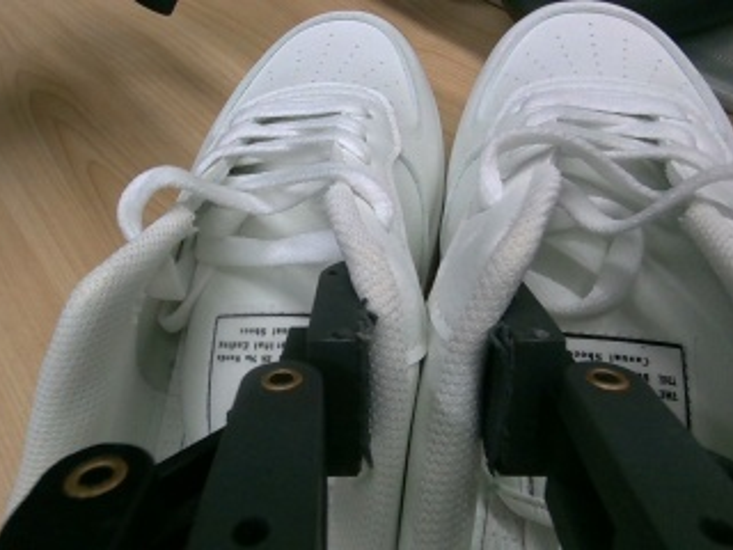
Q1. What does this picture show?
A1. A black two-fingered gripper is reaching into a pair of white lace-up sneakers on a wood-grain surface.

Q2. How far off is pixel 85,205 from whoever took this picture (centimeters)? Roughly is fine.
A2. 25

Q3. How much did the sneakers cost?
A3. Can't tell from the photo.

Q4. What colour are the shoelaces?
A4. The shoelaces are white.

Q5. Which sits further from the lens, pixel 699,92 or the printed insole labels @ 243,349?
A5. pixel 699,92

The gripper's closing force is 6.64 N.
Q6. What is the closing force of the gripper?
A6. The gripper's closing force is 6.64 N.

